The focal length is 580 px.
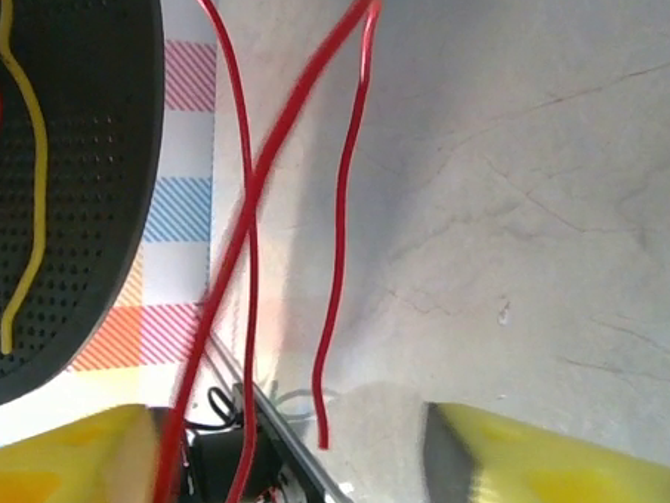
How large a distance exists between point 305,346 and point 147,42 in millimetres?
356

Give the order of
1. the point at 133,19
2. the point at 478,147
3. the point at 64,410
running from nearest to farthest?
the point at 133,19 < the point at 478,147 < the point at 64,410

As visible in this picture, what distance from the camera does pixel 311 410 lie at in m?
0.449

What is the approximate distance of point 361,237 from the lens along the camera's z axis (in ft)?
1.216

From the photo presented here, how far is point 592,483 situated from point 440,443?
2.1 cm

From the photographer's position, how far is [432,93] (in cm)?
29.9

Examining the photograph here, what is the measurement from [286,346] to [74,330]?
0.355 m

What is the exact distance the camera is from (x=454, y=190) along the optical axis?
286 millimetres

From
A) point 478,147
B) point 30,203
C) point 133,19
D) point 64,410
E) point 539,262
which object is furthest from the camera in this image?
point 64,410

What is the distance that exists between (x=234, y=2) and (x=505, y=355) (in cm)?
50.7

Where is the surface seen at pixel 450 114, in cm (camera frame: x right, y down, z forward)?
(5.6, -6.7, 28.7)

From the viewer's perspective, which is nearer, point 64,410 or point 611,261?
point 611,261

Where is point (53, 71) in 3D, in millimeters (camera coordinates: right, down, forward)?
(-70, -45, 136)

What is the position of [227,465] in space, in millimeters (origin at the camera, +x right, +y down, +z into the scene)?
(-90, 176, 486)

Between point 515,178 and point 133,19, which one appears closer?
point 133,19

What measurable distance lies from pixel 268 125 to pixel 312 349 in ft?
0.678

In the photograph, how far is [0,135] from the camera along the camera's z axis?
0.148 m

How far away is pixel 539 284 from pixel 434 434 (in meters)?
0.164

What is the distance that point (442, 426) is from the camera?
8.6 cm

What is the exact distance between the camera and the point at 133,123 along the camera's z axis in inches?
5.06

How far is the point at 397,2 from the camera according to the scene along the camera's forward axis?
326mm

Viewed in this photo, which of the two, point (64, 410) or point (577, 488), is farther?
point (64, 410)

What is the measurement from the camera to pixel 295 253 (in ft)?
1.549
